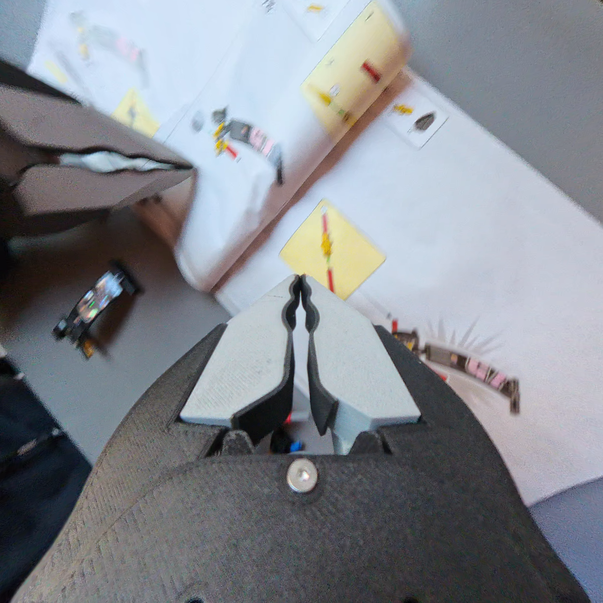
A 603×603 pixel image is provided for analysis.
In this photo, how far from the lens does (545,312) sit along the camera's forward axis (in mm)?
140

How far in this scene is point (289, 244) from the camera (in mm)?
182

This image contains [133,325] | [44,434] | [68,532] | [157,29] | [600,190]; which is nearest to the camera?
[68,532]

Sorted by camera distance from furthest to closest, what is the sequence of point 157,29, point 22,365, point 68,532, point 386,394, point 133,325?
point 22,365 > point 133,325 > point 157,29 > point 386,394 > point 68,532

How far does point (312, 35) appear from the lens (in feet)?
0.449

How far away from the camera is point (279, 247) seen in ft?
0.605

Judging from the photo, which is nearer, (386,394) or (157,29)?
(386,394)

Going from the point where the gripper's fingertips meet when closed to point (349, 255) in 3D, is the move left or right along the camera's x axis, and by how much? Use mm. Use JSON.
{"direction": "right", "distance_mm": 32}

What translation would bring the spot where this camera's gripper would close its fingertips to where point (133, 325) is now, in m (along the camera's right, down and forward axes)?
(-0.171, 0.038, 0.104)

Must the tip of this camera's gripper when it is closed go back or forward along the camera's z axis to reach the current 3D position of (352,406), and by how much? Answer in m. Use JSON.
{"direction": "back", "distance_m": 0.086}

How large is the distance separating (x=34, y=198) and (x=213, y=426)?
0.183 metres

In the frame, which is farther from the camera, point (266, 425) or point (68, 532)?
point (266, 425)

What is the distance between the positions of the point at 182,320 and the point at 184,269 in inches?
2.28

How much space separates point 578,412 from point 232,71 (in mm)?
291

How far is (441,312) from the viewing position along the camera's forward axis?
0.158 m

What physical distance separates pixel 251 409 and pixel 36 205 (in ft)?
0.610

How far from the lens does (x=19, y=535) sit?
308 millimetres

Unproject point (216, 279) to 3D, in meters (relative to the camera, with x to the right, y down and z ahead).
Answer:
(-0.068, -0.017, 0.203)

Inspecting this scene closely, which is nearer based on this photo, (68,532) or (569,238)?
(68,532)

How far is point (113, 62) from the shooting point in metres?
0.194

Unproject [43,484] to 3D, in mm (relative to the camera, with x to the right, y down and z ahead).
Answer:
(-347, 246, 340)

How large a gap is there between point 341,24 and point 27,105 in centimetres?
17.1

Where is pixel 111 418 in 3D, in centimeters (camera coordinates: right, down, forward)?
(-22.5, 13.9, 29.9)

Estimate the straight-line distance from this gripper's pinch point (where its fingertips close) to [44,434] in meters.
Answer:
0.480

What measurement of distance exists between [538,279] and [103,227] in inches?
13.49

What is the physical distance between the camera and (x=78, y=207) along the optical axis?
0.522 feet

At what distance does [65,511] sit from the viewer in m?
0.338
